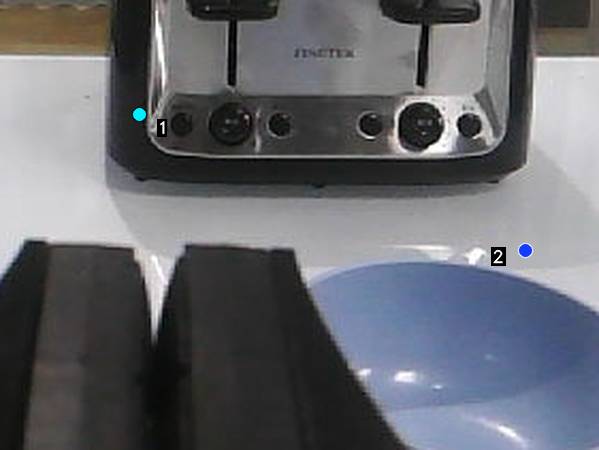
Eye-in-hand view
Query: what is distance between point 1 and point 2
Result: It comes to 0.233 metres.
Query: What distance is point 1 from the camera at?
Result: Around 0.625 metres.
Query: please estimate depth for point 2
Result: 0.606 metres.
